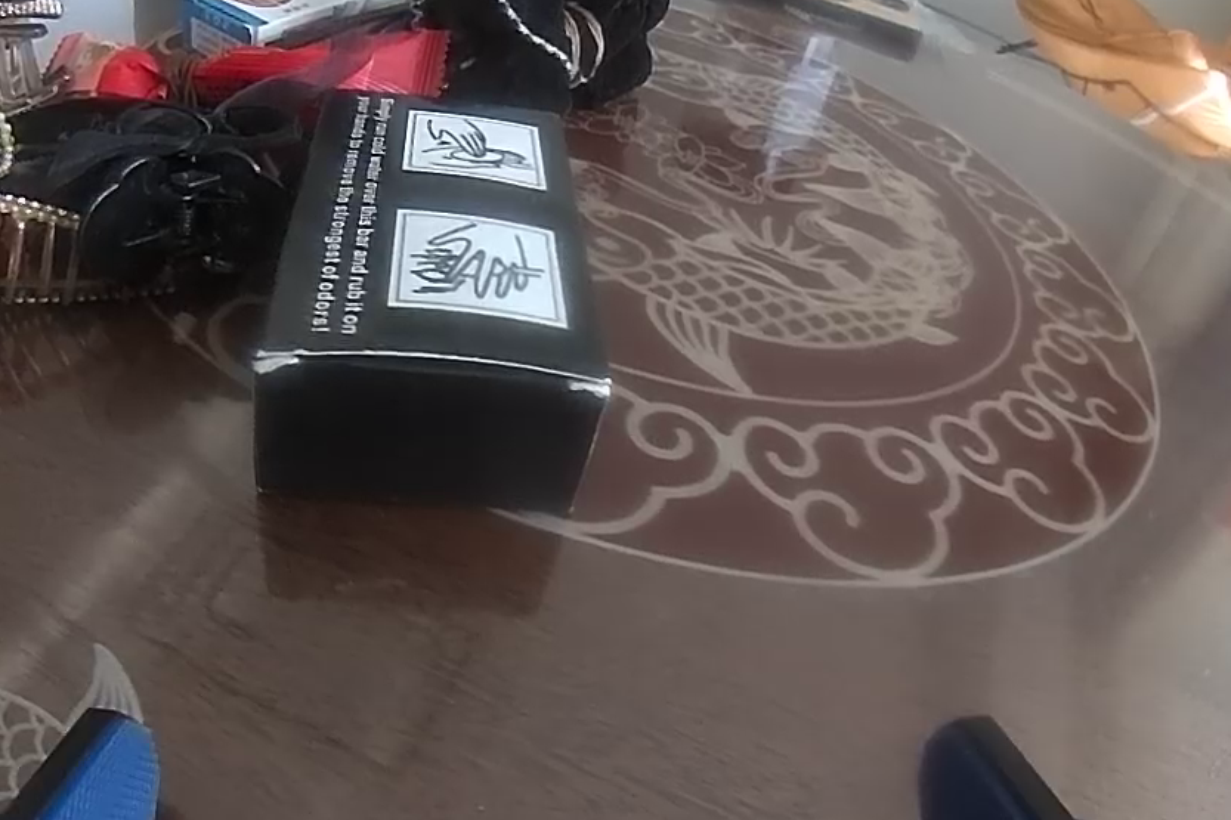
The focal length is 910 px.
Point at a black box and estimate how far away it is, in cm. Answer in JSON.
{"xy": [429, 359], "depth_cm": 14.0}
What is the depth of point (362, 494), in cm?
16.0
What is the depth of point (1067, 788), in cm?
14.2
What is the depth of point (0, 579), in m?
0.14
